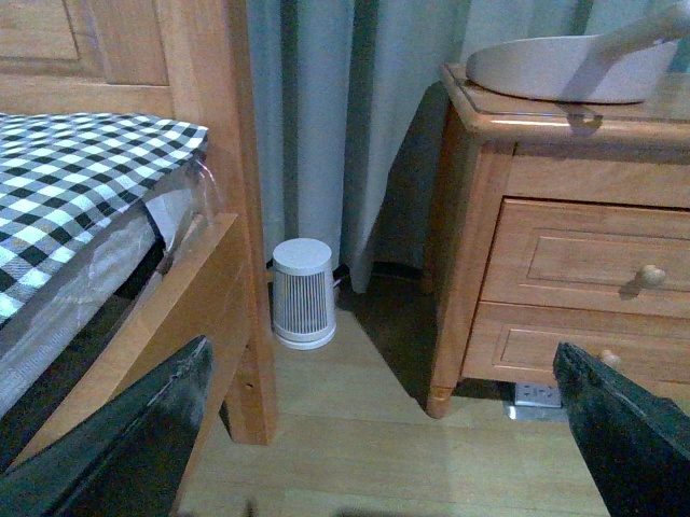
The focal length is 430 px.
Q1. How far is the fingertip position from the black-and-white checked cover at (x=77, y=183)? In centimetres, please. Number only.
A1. 24.7

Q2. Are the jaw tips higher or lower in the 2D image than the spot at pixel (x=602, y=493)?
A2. higher

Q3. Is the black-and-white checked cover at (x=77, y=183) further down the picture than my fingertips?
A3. no

